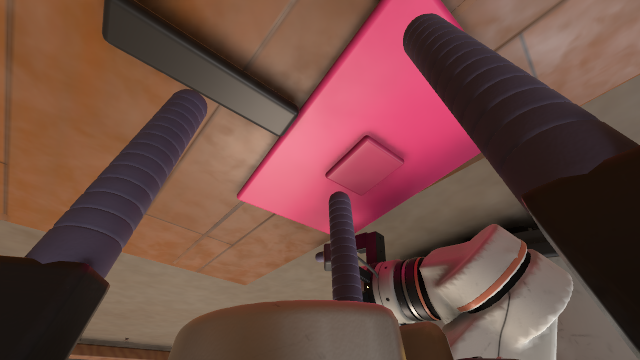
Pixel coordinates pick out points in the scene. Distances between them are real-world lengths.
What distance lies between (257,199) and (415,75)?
8.78 inches

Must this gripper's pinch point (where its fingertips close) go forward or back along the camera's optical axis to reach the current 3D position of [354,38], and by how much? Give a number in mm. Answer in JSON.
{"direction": "forward", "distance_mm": 35}

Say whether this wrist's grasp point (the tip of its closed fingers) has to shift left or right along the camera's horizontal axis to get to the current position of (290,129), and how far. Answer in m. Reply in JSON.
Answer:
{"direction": "left", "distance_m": 0.026}

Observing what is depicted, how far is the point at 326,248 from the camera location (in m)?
0.258

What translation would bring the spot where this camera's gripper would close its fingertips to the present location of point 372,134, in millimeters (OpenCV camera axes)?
(56, -13, 94)

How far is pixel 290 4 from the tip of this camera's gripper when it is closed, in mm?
97

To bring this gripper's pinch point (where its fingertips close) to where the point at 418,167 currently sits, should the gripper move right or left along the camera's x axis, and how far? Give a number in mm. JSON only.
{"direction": "right", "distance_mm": 116}

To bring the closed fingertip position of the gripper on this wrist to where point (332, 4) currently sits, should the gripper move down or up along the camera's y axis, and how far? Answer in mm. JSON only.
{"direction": "up", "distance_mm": 92}

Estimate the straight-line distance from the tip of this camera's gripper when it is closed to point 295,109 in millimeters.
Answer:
74

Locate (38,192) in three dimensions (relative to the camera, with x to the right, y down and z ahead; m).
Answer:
(-0.359, 0.016, 0.294)

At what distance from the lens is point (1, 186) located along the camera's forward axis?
0.934 feet

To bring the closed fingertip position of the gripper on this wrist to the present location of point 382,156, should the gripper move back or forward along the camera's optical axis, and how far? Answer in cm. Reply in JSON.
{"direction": "forward", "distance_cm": 10.3}

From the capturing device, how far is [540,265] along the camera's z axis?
18.2 centimetres

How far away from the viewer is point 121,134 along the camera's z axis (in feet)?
0.774

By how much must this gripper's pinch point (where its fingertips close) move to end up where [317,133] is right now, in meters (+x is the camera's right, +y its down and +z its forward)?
(0.000, -0.013, 0.091)

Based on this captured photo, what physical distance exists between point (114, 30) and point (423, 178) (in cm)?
30.7

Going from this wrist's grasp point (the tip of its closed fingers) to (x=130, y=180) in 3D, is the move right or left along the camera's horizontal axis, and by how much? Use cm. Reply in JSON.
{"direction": "left", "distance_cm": 5.9}

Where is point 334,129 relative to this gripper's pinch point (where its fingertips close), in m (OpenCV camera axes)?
(0.017, -0.016, 0.089)

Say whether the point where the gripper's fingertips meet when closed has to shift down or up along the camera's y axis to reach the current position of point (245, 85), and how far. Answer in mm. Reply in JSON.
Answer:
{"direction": "up", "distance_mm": 42}

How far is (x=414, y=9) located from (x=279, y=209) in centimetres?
25.3
